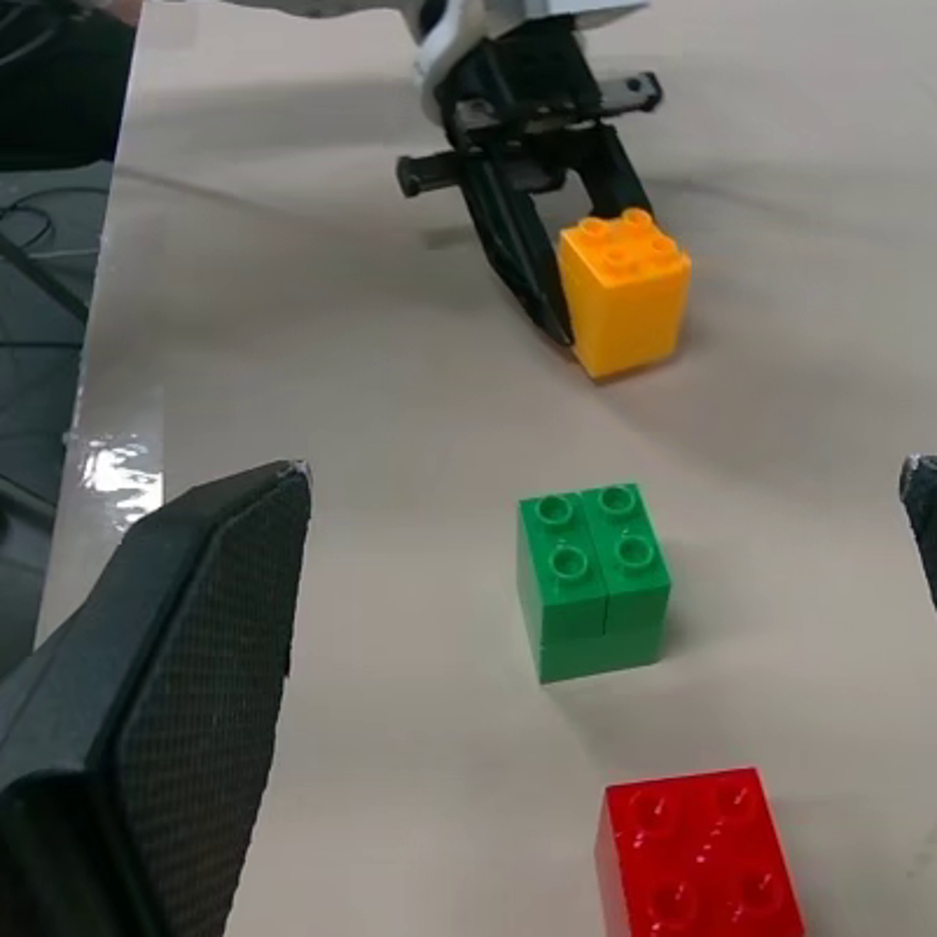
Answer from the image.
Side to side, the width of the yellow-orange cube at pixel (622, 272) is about 3.4 centimeters.
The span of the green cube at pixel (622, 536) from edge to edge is 1.2 centimeters.
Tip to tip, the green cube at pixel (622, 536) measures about 2.9 centimeters.
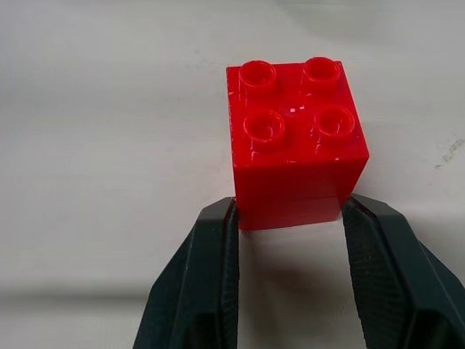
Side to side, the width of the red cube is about 3.0 centimeters.
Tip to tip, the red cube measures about 4.5 centimeters.
